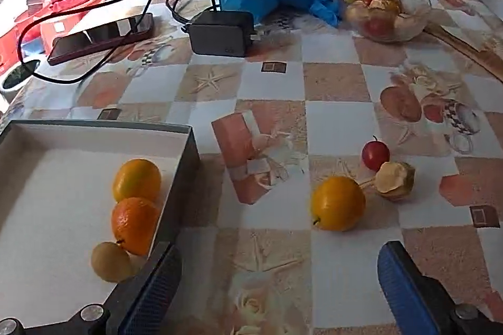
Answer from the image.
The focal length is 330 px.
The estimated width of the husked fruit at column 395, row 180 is 29 millimetres.
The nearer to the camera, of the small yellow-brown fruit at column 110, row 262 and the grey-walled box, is the small yellow-brown fruit.
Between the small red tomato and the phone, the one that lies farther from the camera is the phone.
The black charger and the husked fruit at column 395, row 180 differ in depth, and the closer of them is the husked fruit.
